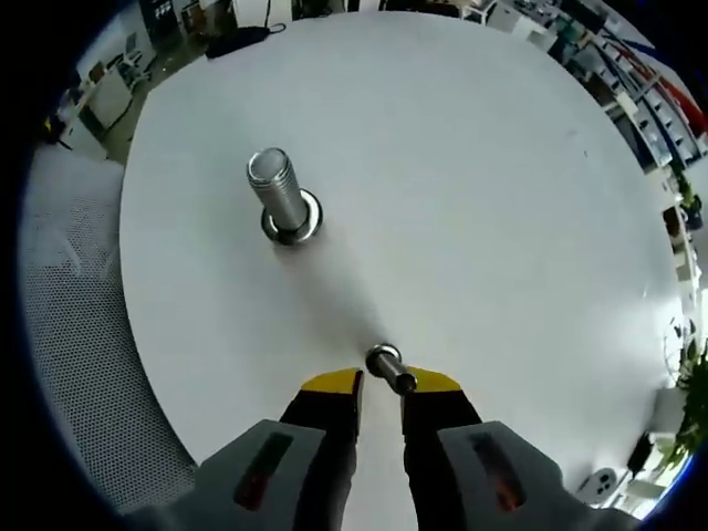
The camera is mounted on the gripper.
nearer the camera, the small round silver metal washer at [313, 214] or the round white table at [465, 199]: the small round silver metal washer
sensor-to-surface at [291, 292] distance: 0.133 m
depth at the surface at [443, 208]: 0.157 m
the surface at [214, 106] distance to camera: 0.165 m
